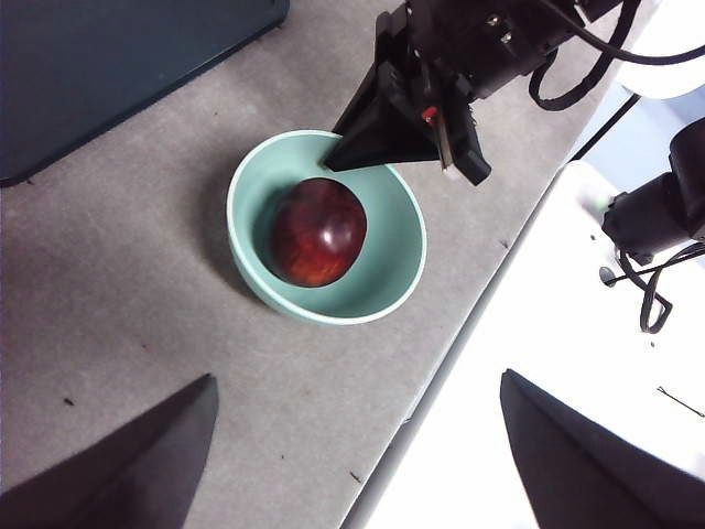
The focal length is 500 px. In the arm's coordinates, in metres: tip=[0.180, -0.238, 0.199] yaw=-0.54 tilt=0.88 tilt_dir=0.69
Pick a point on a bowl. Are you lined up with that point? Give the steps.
Bowl: at (382, 276)
Where the gripper would land if lowered vertically: (243, 456)
Error right in the image: about 0.070 m
Error up in the image: about 0.104 m
Image right, in the arm's axes = (cos(yaw), sin(yaw)) = (cos(-0.54), sin(-0.54)) = (0.858, -0.514)
Image up, in the arm's axes = (-sin(yaw), cos(yaw)) = (0.514, 0.858)
Move = error right * image right + error up * image up = 0.070 * (0.858, -0.514) + 0.104 * (0.514, 0.858) = (0.114, 0.053) m
Goal = tip + move = (0.180, -0.238) + (0.114, 0.053) = (0.294, -0.185) m
Distance to move = sqrt(0.114^2 + 0.053^2) = 0.126 m
Lined up (within 0.02 m)? 0.126 >= 0.02, so no
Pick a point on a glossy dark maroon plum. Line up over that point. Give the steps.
Glossy dark maroon plum: at (320, 226)
Where the gripper would land if lowered vertically: (243, 456)
Error right in the image: about 0.022 m
Error up in the image: about 0.117 m
Image right, in the arm's axes = (cos(yaw), sin(yaw)) = (cos(-0.54), sin(-0.54)) = (0.858, -0.514)
Image up, in the arm's axes = (-sin(yaw), cos(yaw)) = (0.514, 0.858)
Move = error right * image right + error up * image up = 0.022 * (0.858, -0.514) + 0.117 * (0.514, 0.858) = (0.079, 0.089) m
Goal = tip + move = (0.180, -0.238) + (0.079, 0.089) = (0.259, -0.149) m
Distance to move = sqrt(0.079^2 + 0.089^2) = 0.119 m
Lined up to begin with (within 0.02 m)? 0.119 >= 0.02, so no
